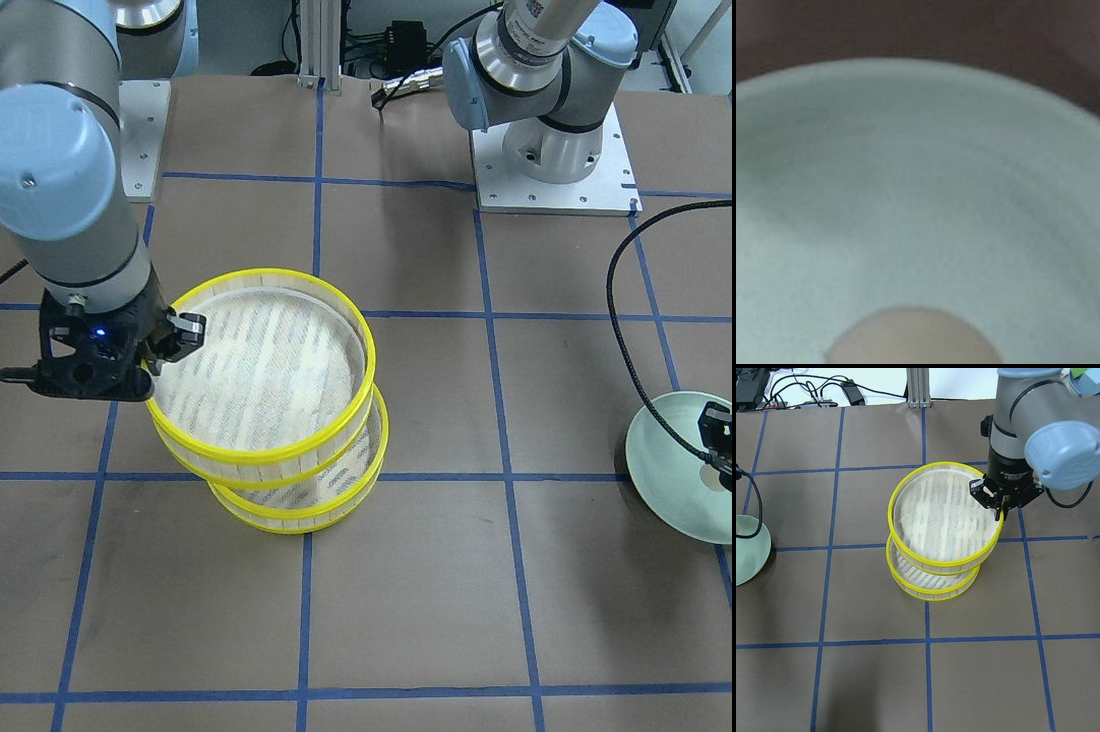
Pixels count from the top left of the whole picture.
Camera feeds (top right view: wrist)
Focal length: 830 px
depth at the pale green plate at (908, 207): 21.9 centimeters.
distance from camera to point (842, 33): 20.7 centimeters.
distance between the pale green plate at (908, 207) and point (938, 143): 2.0 centimeters.
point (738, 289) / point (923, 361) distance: 8.2 centimeters.
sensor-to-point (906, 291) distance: 22.7 centimeters.
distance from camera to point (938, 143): 21.1 centimeters.
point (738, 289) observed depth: 22.0 centimeters.
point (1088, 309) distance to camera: 23.4 centimeters.
